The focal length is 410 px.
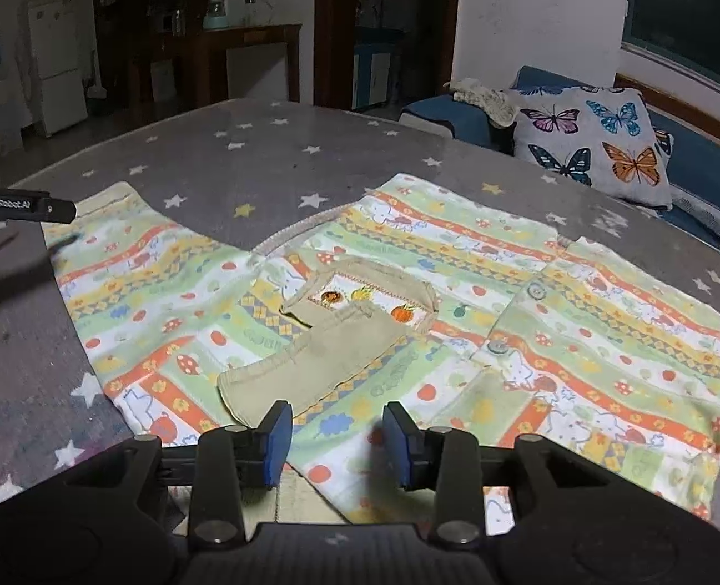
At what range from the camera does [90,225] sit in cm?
31.2

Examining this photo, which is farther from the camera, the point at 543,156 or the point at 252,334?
the point at 543,156

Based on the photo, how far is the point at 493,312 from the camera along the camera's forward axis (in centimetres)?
25.6

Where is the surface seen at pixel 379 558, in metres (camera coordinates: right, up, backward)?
(0.003, -0.037, -0.049)

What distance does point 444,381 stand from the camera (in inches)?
7.36

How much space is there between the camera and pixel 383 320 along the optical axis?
22.4cm

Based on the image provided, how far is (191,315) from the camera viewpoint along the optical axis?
0.224 metres

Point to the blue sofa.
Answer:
[714, 177]

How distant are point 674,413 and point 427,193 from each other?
0.271 m

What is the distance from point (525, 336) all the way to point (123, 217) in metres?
0.332

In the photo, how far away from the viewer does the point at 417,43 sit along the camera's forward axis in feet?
11.173

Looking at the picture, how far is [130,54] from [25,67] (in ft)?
6.680

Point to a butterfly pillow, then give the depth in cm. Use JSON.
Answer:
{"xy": [592, 144], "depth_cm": 120.9}

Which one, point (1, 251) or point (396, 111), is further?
point (396, 111)

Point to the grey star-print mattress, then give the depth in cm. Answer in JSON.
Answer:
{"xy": [281, 149], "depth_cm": 47.1}

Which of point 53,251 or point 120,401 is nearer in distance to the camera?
point 120,401

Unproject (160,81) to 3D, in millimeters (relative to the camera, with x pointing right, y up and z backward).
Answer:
(-2058, 2254, -3594)

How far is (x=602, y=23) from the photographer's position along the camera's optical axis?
50.66 inches

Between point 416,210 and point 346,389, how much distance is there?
0.212 meters

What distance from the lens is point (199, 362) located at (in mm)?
196
